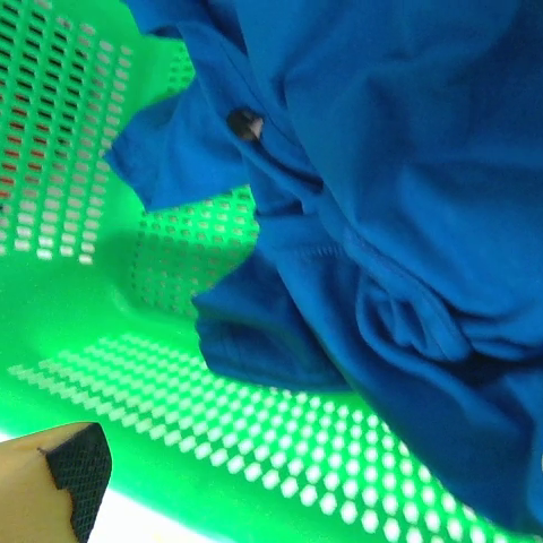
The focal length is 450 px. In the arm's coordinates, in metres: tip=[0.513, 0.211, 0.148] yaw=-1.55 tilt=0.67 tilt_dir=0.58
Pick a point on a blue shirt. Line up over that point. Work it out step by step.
Blue shirt: pixel (471, 170)
Spot straight below the gripper: (412, 386)
Gap right in the image ≈ 0.026 m
Gap up in the image ≈ 0.081 m
Image right, in the arm's axes = (cos(yaw), sin(yaw)) = (cos(-1.55), sin(-1.55)) = (0.021, -1.000)
Image up, in the arm's axes = (-sin(yaw), cos(yaw)) = (1.000, 0.021)
Move = gap right × image right + gap up × image up = 0.026 × (0.021, -1.000) + 0.081 × (1.000, 0.021) = (0.082, -0.024) m
New position = tip + move = (0.513, 0.211) + (0.082, -0.024) = (0.595, 0.187) m
Distance to move = √(0.082² + (-0.024)²) = 0.085 m
Lined up before the move (within 0.02 m)? 0.085 ≥ 0.02, so no
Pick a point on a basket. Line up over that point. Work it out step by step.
Basket: pixel (86, 339)
Spot straight below the gripper: (412, 386)
Gap right in the image ≈ -0.181 m
Gap up in the image ≈ 0.015 m
Image right, in the arm's axes = (cos(yaw), sin(yaw)) = (cos(-1.55), sin(-1.55)) = (0.021, -1.000)
Image up, in the arm's axes = (-sin(yaw), cos(yaw)) = (1.000, 0.021)
Move = gap right × image right + gap up × image up = -0.181 × (0.021, -1.000) + 0.015 × (1.000, 0.021) = (0.011, 0.181) m
New position = tip + move = (0.513, 0.211) + (0.011, 0.181) = (0.524, 0.392) m
Distance to move = √(0.011² + 0.181²) = 0.181 m
Lined up before the move (within 0.02 m)? 0.181 ≥ 0.02, so no
